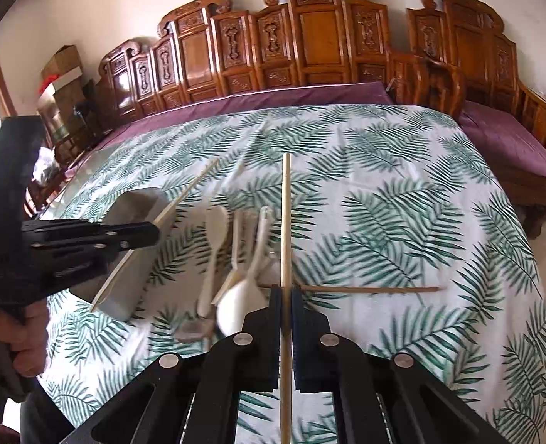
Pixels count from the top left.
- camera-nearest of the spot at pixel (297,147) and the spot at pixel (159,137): The spot at pixel (297,147)
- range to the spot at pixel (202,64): 43.9 inches
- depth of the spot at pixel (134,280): 10.5 inches
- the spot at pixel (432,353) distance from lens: 6.4 inches
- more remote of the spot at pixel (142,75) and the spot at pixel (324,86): The spot at pixel (142,75)
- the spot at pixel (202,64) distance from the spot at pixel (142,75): 20.0 inches
